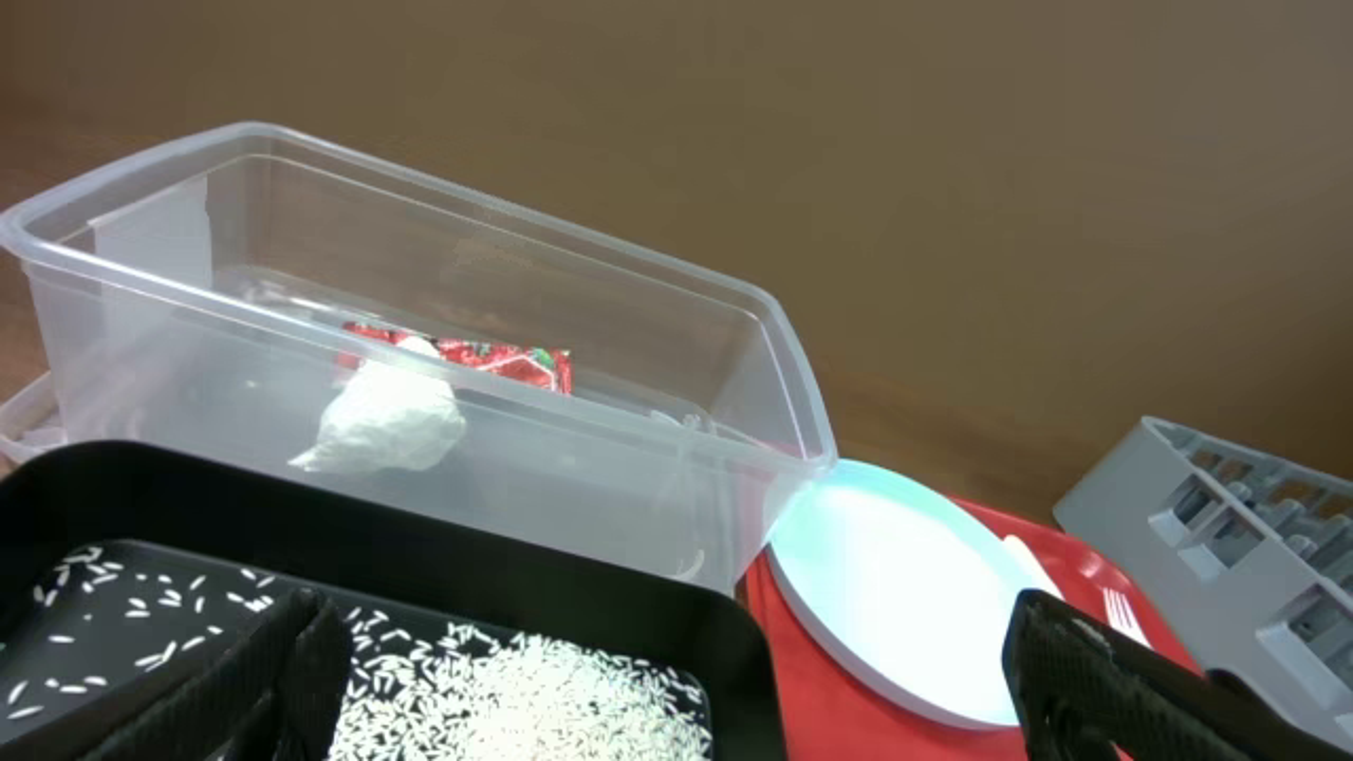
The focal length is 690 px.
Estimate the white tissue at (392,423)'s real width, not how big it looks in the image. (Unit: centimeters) 5.3 cm
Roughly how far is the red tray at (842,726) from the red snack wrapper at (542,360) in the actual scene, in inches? 10.2 in
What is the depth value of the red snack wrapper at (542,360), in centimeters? 42.4 cm
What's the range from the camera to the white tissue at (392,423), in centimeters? 25.7 cm
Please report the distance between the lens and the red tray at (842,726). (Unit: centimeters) 30.0 cm
